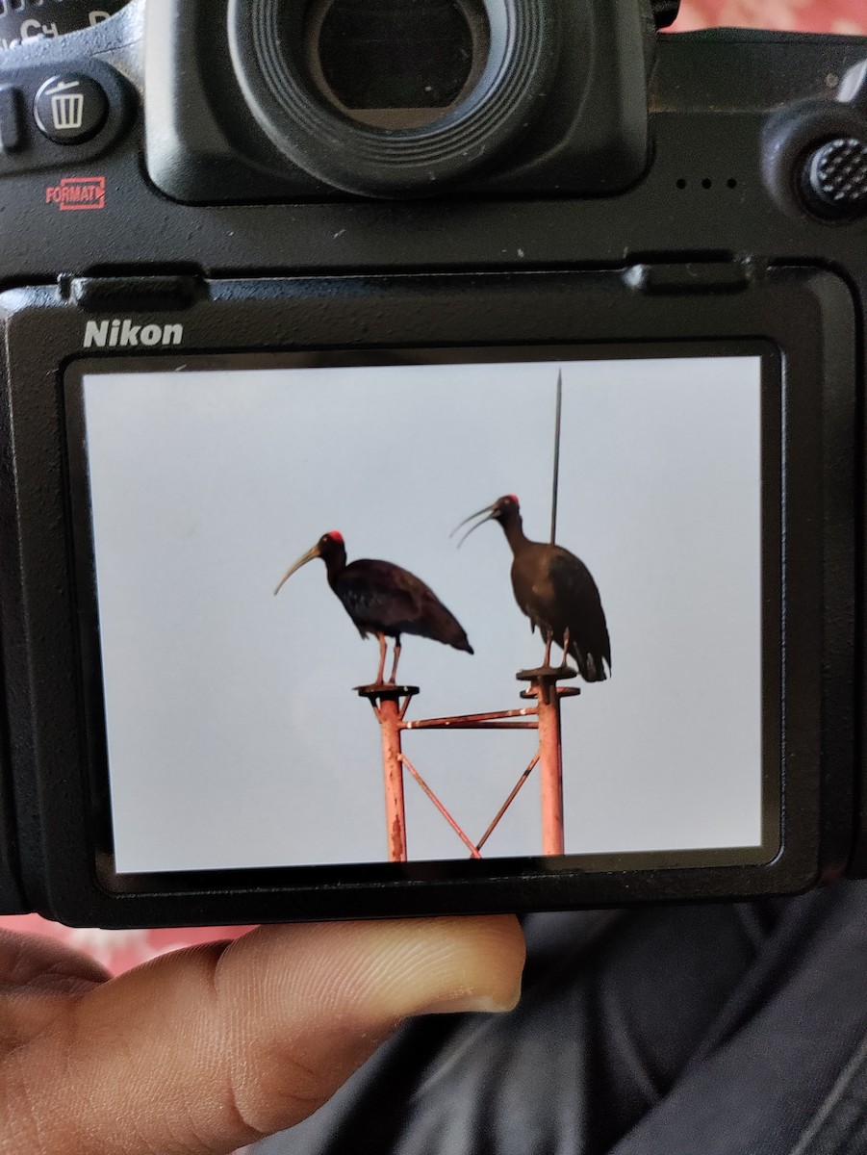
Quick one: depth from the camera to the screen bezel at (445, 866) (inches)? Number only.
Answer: 5.0
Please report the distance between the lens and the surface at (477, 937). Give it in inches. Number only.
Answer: 5.1
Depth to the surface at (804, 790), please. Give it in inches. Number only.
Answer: 4.9
